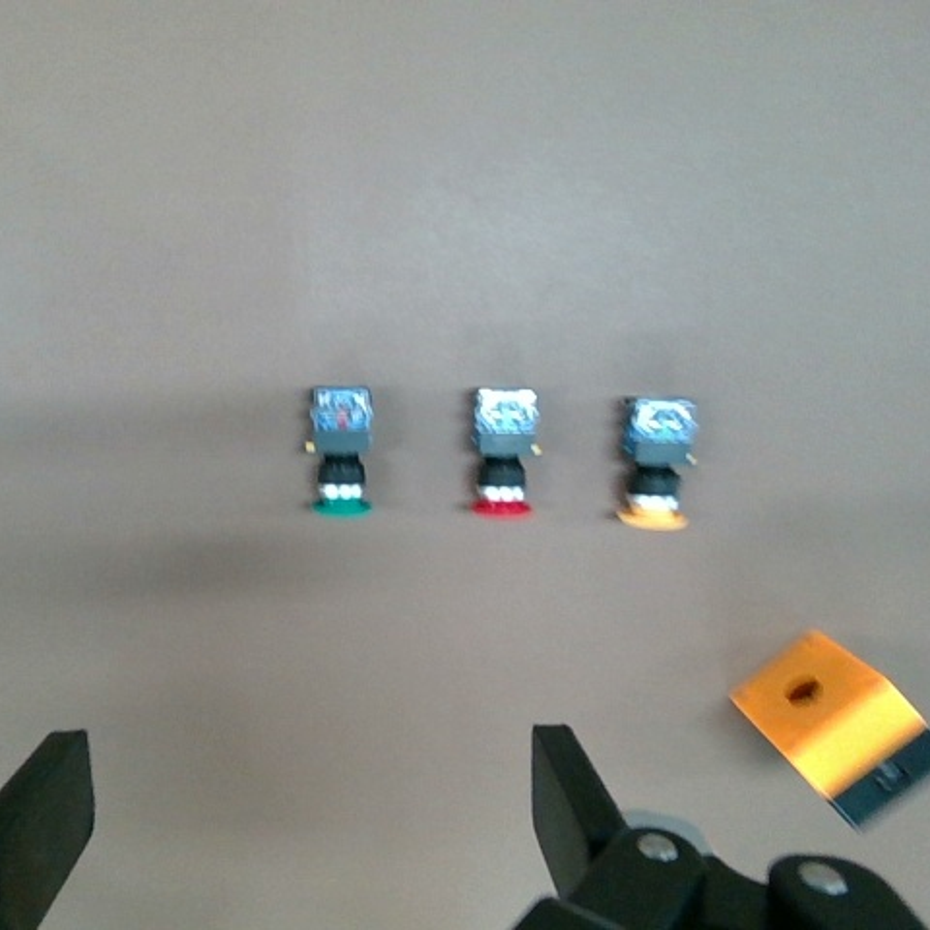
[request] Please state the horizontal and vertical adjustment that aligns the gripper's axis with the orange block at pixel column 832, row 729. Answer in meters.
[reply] The alignment correction needed for the orange block at pixel column 832, row 729 in the end effector's frame is 0.28 m right and 0.12 m down.
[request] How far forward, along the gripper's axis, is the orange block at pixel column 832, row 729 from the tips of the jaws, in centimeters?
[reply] Along the gripper's pointing direction, the orange block at pixel column 832, row 729 lies ahead of the fingertips by 24 cm.
